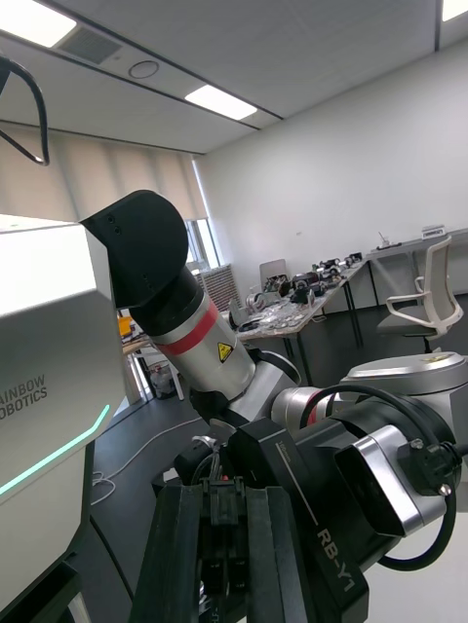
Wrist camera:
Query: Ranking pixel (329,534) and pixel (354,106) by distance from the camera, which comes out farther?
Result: pixel (354,106)
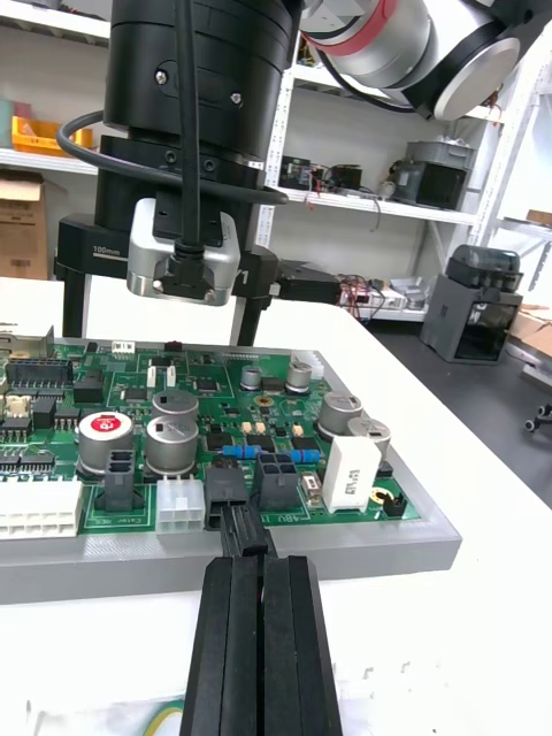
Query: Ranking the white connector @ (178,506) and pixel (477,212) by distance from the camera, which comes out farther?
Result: pixel (477,212)
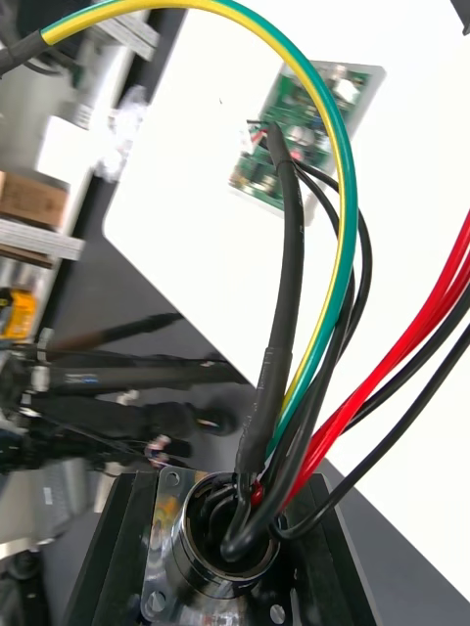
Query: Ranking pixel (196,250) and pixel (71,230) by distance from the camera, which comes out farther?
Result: pixel (71,230)
